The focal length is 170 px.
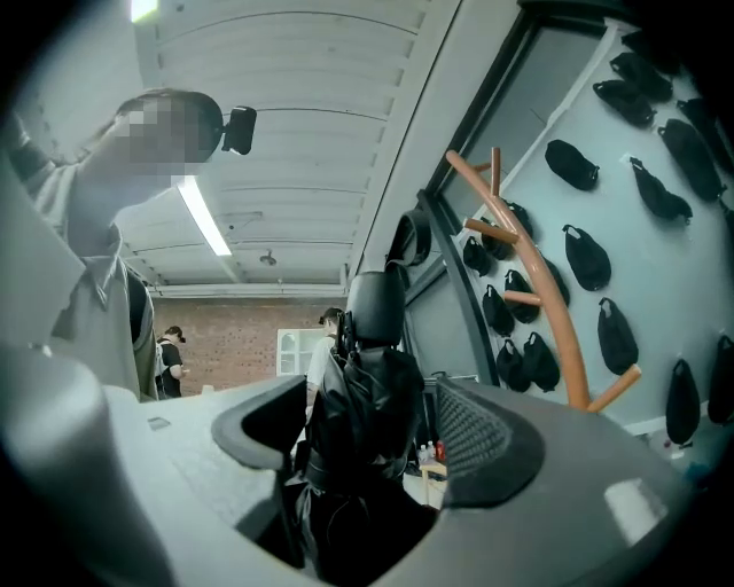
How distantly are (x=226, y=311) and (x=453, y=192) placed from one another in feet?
11.625

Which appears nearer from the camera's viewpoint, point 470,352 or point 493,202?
point 493,202

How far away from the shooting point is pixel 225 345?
7.513 ft

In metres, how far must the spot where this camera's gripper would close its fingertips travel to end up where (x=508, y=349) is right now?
0.952

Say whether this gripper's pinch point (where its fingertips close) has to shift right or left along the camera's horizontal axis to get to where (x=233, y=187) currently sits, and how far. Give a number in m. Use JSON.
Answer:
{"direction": "left", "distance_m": 1.311}

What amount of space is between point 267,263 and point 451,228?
194.2 cm

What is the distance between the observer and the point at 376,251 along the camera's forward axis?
214.8 cm

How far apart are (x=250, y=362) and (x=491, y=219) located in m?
3.232

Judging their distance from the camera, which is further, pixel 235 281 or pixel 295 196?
pixel 235 281

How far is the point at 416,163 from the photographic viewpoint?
1.133m

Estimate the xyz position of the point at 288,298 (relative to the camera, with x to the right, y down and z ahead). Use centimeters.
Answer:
(-133.7, 9.4, 284.5)

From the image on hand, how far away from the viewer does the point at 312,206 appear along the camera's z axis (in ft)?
5.720

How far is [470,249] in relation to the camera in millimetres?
931

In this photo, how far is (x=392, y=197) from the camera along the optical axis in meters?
1.427

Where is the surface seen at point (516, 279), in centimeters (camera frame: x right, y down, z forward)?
(70.3, -6.6, 66.4)

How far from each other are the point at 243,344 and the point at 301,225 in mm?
2042

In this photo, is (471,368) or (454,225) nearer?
(471,368)

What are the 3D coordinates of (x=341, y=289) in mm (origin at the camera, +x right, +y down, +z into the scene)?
(-401, -59, 2759)

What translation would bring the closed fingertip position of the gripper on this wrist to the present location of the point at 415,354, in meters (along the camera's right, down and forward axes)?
(0.484, 0.543, 1.488)

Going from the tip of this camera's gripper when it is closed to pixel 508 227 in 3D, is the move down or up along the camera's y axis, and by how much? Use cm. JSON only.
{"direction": "up", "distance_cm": 16.3}

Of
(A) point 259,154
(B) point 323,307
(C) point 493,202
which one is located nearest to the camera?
(C) point 493,202

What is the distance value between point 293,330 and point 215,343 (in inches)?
57.41

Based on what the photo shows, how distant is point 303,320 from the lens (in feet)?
8.982

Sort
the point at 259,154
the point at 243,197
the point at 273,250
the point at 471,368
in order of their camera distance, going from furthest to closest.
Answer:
the point at 273,250 > the point at 243,197 > the point at 259,154 > the point at 471,368

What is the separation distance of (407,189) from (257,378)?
120.57 inches

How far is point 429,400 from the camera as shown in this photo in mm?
1451

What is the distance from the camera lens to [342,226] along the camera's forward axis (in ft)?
6.792
